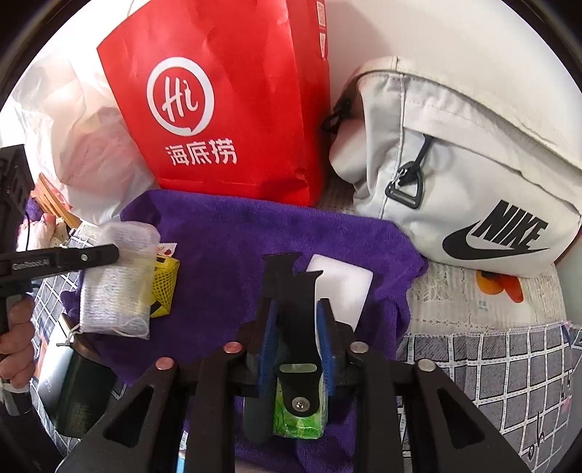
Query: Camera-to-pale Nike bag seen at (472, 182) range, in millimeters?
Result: 129 mm
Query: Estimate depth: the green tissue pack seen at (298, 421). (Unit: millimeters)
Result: 103 mm
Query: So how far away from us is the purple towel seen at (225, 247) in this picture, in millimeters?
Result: 230 mm
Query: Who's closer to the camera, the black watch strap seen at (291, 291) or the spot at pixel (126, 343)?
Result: The black watch strap seen at (291, 291)
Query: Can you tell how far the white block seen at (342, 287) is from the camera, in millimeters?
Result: 154 mm
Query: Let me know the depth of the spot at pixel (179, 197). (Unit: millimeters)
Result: 251 mm
